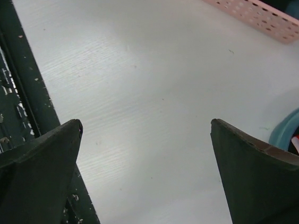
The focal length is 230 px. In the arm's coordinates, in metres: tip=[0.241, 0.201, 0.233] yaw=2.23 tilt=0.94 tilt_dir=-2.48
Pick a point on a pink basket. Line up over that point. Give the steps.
Pink basket: pixel (242, 6)
Where the gripper would land: (147, 114)
Gap right in the image ≈ 0.136 m
Gap up in the image ≈ 0.156 m
Image right, in the arm's axes = (cos(yaw), sin(yaw)) = (cos(2.23), sin(2.23)) = (-0.612, 0.790)
Image up, in the arm's axes = (-sin(yaw), cos(yaw)) = (-0.790, -0.612)
Move = gap right × image right + gap up × image up = 0.136 × (-0.612, 0.790) + 0.156 × (-0.790, -0.612) = (-0.206, 0.012) m
Goal = tip + move = (0.241, 0.201) + (-0.206, 0.012) = (0.035, 0.213) m
Distance to move = √((-0.206)² + 0.012²) = 0.206 m
Lined up to begin with (within 0.02 m)? 0.206 ≥ 0.02, so no
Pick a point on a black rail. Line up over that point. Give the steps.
Black rail: pixel (3, 75)
Where the gripper would land: (147, 114)
Gap right in the image ≈ -0.241 m
Gap up in the image ≈ 0.065 m
Image right, in the arm's axes = (cos(yaw), sin(yaw)) = (cos(2.23), sin(2.23)) = (-0.612, 0.790)
Image up, in the arm's axes = (-sin(yaw), cos(yaw)) = (-0.790, -0.612)
Move = gap right × image right + gap up × image up = -0.241 × (-0.612, 0.790) + 0.065 × (-0.790, -0.612) = (0.096, -0.230) m
Goal = tip + move = (0.241, 0.201) + (0.096, -0.230) = (0.337, -0.029) m
Distance to move = √(0.096² + (-0.230)²) = 0.249 m
Lined up to begin with (within 0.02 m)? 0.249 ≥ 0.02, so no
